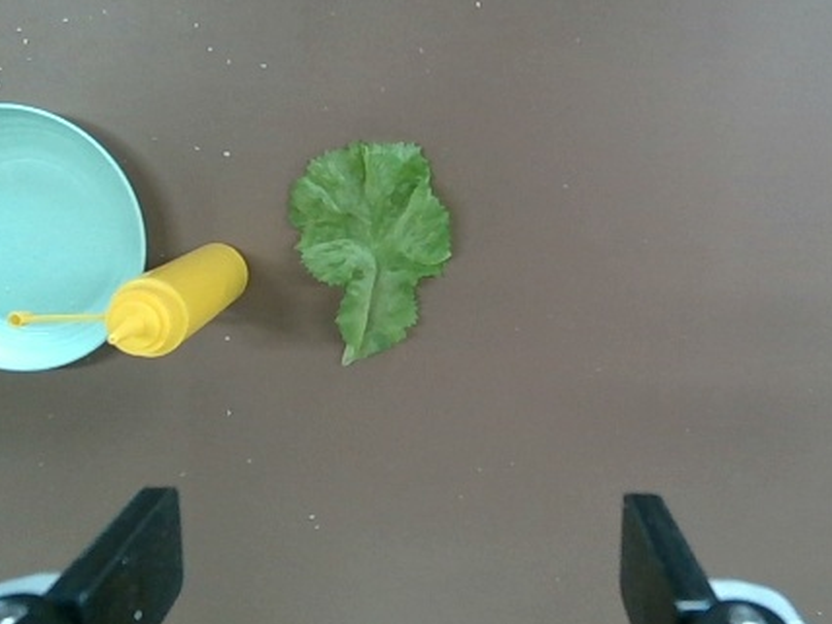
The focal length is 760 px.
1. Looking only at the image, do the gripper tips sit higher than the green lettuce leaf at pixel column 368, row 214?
No.
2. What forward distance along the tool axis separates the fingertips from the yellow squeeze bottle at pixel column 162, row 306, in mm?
That'd be 267 mm.
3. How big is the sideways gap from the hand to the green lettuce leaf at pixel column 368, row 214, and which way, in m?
Close to 0.052 m left.
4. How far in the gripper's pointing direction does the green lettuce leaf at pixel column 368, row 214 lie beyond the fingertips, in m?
Approximately 0.399 m.
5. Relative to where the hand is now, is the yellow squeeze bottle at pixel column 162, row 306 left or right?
Confirmed: left.
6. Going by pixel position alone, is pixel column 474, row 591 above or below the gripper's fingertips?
In the 2D image, pixel column 474, row 591 is below the gripper's fingertips.
